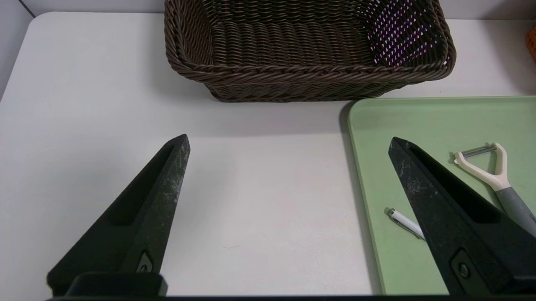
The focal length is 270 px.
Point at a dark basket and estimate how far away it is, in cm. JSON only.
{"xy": [270, 50], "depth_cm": 37.1}
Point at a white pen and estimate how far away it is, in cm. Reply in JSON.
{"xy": [397, 216], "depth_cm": 29.7}
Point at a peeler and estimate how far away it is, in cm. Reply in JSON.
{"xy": [516, 209], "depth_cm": 30.2}
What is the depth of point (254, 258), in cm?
27.9
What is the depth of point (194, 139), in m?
0.326
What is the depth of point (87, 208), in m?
0.285
